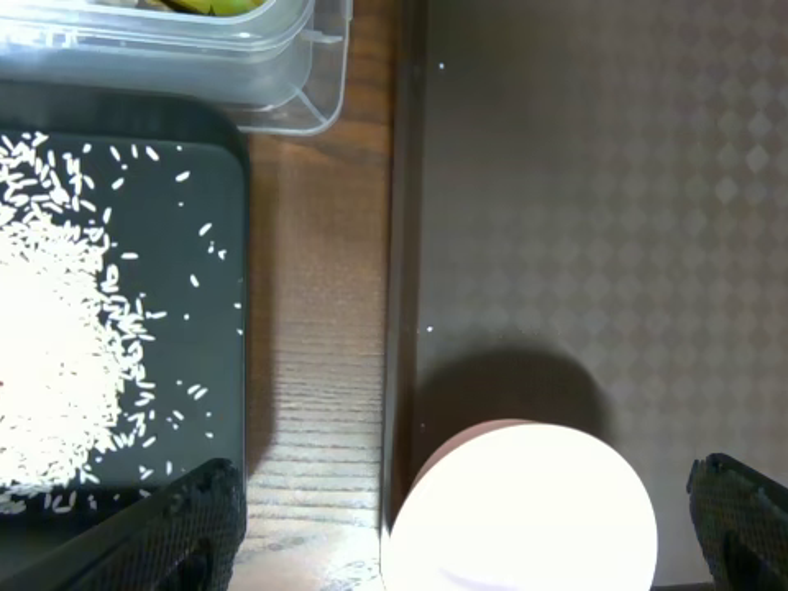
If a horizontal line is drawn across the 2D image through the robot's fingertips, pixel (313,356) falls above it.
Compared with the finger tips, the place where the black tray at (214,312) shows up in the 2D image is higher.
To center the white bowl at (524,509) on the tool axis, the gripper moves 1 inch right and 4 inches down.
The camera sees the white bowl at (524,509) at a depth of 9 inches.
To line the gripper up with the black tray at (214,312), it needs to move 4 inches left.
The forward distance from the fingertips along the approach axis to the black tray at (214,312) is 6 inches.
